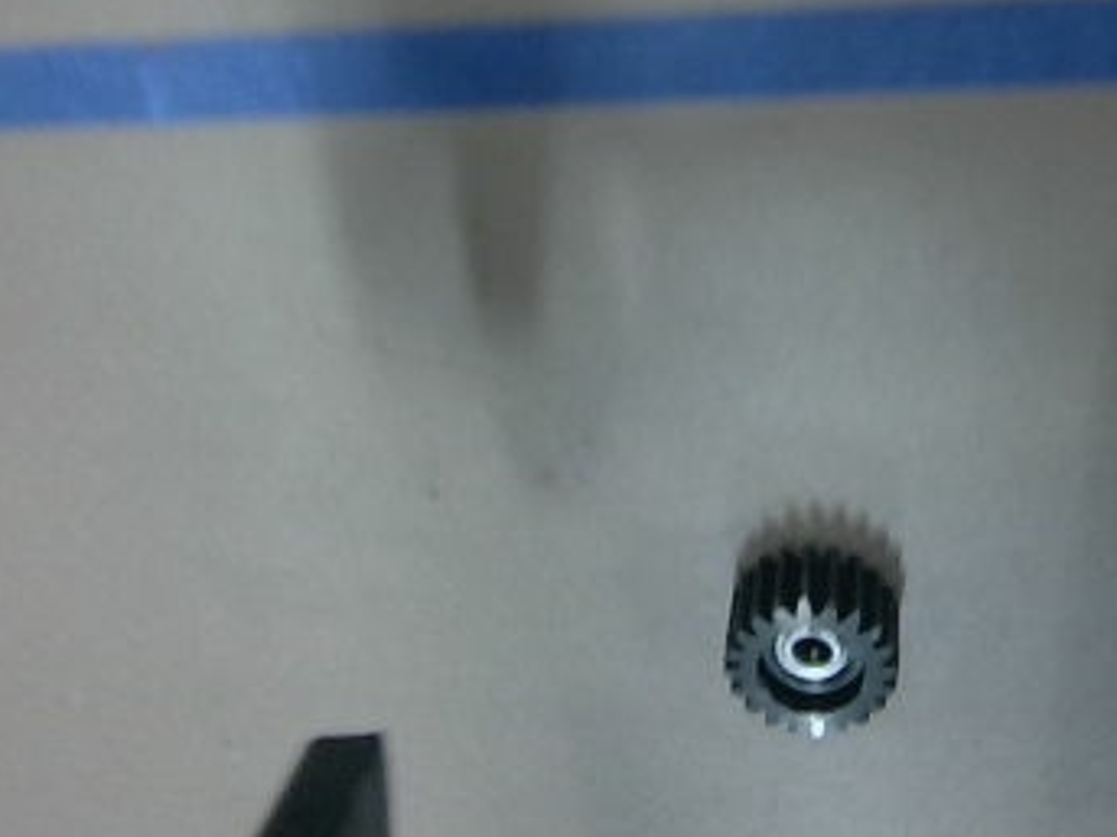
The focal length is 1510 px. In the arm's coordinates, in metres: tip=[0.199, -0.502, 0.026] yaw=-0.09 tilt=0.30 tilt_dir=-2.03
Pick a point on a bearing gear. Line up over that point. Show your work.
Bearing gear: at (812, 656)
Spot straight below the gripper: (835, 614)
Offset right in the image ≈ -0.002 m
Offset up in the image ≈ -0.008 m
Image right, in the arm's axes = (cos(yaw), sin(yaw)) = (cos(-0.09), sin(-0.09)) = (0.996, -0.090)
Image up, in the arm's axes = (-sin(yaw), cos(yaw)) = (0.090, 0.996)
Move = offset right × image right + offset up × image up = -0.002 × (0.996, -0.090) + (-0.008) × (0.090, 0.996) = (-0.003, -0.008) m
Goal = tip + move = (0.199, -0.502) + (-0.003, -0.008) = (0.196, -0.510) m
Distance to move = √((-0.003)² + (-0.008)²) = 0.009 m
Lined up already (within 0.02 m)? 0.009 < 0.02, so yes
